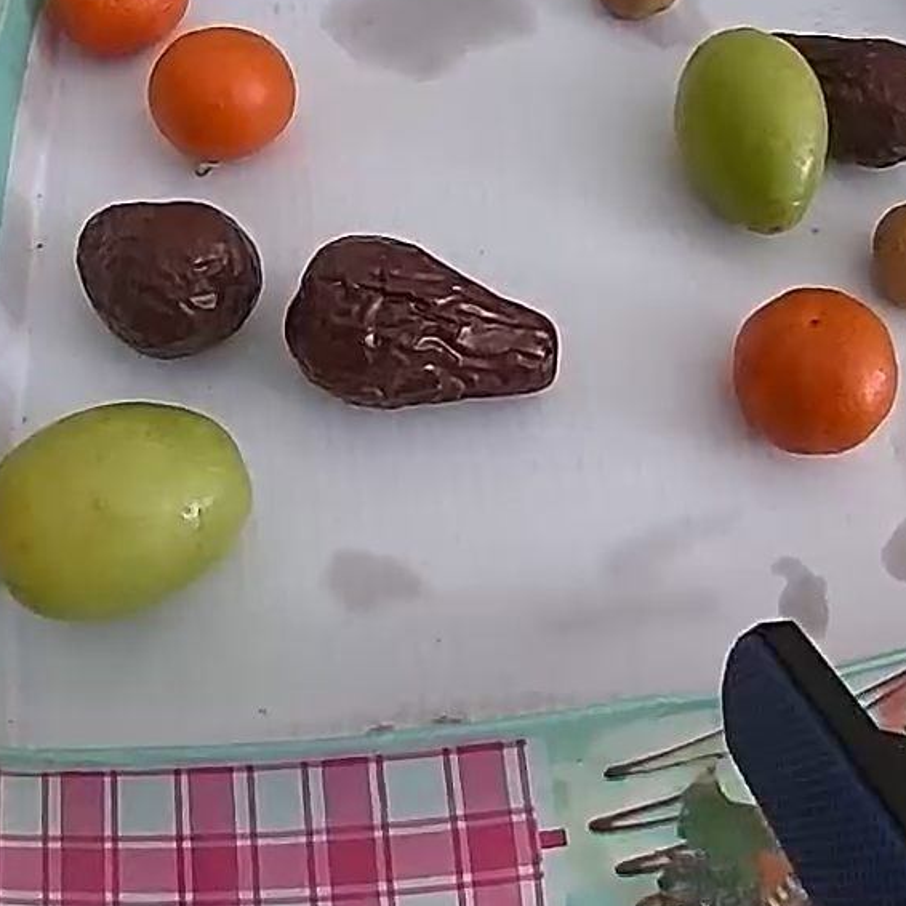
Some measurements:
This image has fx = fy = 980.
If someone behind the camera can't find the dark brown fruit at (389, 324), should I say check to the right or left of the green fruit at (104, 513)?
right
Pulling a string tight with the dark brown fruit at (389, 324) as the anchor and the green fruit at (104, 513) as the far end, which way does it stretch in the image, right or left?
left
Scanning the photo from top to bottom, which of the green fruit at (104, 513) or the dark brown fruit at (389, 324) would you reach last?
the green fruit
